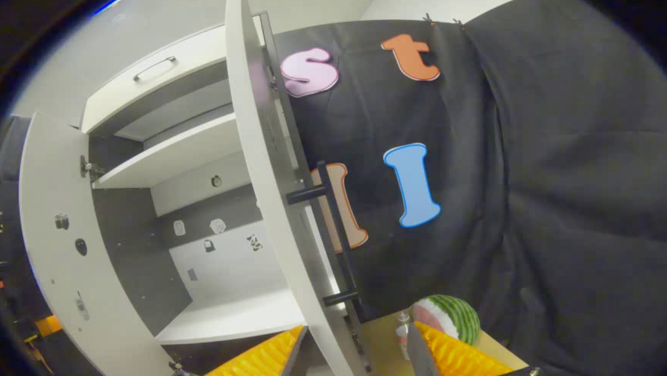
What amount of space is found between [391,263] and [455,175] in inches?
13.83

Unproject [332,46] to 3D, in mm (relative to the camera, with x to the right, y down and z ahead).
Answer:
(-16, -514, 660)

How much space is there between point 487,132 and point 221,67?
0.734 m

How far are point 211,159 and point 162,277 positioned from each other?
41.5cm

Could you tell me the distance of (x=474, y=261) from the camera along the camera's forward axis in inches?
26.86

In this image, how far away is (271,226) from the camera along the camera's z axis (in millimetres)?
140

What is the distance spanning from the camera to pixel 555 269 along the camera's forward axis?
0.443 m

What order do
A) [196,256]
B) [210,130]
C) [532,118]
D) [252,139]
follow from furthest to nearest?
[196,256], [532,118], [210,130], [252,139]

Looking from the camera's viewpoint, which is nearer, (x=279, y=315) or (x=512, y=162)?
(x=279, y=315)

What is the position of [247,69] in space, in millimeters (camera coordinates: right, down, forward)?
(-57, -91, 138)

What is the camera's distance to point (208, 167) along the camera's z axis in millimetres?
641

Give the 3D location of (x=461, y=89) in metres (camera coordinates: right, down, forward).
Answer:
(0.390, -0.379, 0.655)

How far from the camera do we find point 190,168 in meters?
0.617

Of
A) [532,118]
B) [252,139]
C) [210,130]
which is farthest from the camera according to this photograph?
[532,118]

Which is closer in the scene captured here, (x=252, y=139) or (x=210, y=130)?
(x=252, y=139)

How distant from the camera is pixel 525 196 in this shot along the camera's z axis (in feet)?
1.834

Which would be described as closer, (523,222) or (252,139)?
(252,139)

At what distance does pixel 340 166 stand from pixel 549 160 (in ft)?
1.868

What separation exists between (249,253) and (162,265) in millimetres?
290

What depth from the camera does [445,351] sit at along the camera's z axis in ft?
0.274

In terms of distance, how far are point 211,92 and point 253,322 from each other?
0.615 metres

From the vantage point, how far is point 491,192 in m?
0.658

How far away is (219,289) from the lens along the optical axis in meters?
0.650
